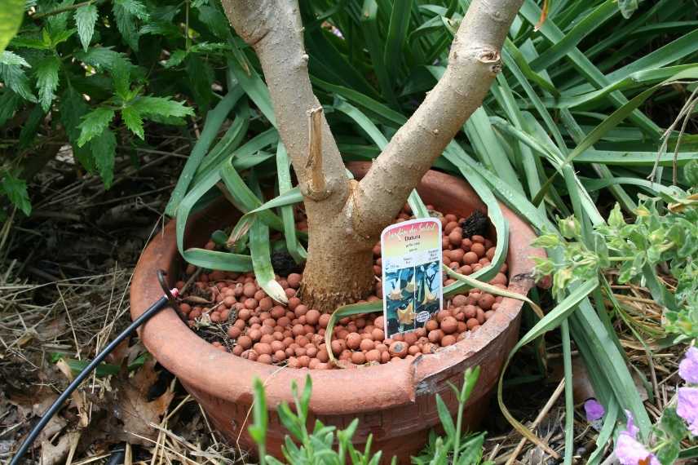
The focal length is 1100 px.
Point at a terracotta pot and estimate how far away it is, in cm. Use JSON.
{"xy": [336, 391], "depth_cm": 104.8}
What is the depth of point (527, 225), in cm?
123.4
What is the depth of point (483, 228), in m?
1.271
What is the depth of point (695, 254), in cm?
101.3
